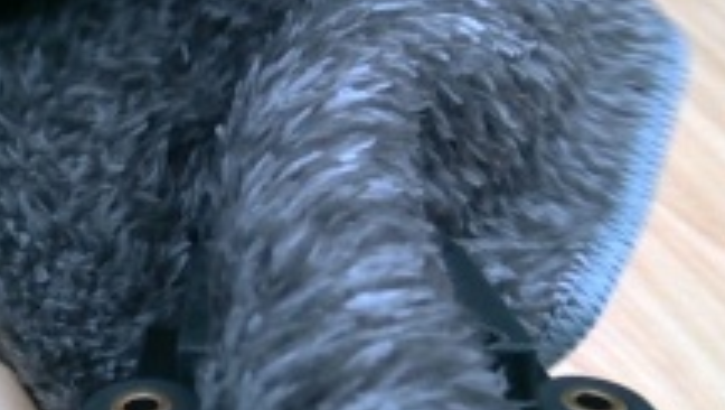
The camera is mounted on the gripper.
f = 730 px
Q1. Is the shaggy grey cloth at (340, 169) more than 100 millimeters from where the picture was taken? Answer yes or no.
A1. no

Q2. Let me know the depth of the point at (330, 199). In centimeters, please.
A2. Somewhere near 8.1 centimeters.

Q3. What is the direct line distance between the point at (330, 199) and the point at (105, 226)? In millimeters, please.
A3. About 31 millimeters, straight-line.

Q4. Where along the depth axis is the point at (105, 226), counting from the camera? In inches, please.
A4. It's about 3.6 inches away.

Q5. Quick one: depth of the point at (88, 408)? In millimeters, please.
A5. Approximately 69 millimeters.

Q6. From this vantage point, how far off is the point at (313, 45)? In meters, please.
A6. Roughly 0.094 meters.

